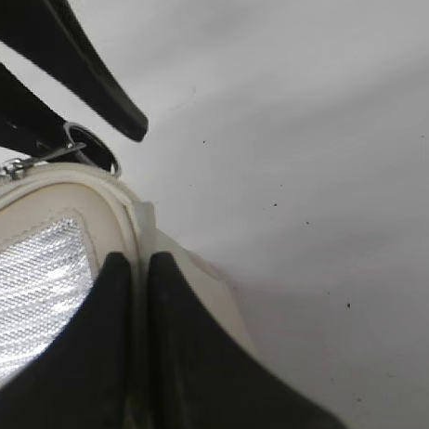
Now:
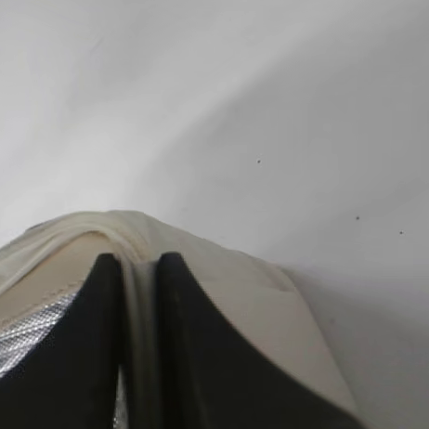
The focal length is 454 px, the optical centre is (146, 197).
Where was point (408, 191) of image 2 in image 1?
[346, 214]
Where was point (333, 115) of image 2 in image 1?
[301, 135]
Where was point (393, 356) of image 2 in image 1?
[302, 347]
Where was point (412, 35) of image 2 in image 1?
[382, 84]
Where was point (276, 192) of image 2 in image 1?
[236, 190]
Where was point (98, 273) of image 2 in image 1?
on the gripper
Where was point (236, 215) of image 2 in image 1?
[196, 203]
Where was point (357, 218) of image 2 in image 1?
[300, 228]
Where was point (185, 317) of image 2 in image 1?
on the gripper
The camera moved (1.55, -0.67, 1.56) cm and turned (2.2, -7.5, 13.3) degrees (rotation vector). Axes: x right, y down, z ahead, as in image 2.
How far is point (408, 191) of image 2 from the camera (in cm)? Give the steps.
Match in image 1: (346, 214)
Lens distortion: small
With the camera's turn undone = (346, 214) rotated by (-2.2, 7.5, -13.3) degrees = (422, 176)
Parallax in y = 176 − 191 = -15 px
Pixels from centre = 176 − 197 = -21 px
Depth = (focal length × move down − pixels from centre × move ahead) / parallax = (454 × (-0.67) − (-21) × 1.56) / (-15) = (-304.18 − (-32.76)) / (-15) = -271.42 / (-15) = 18.1 cm
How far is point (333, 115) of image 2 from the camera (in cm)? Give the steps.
Match in image 1: (301, 135)
Lens distortion: small
With the camera's turn undone = (301, 135) rotated by (-2.2, 7.5, -13.3) degrees = (351, 107)
Parallax in x = 351 − 333 = 18 px
Pixels from centre = 351 − 146 = 205 px
Depth = (focal length × move right − pixels from centre × move ahead) / parallax = (454 × 1.55 − 205 × 1.56) / 18 = (703.7 − 319.8) / 18 = 383.9 / 18 = 21.3 cm
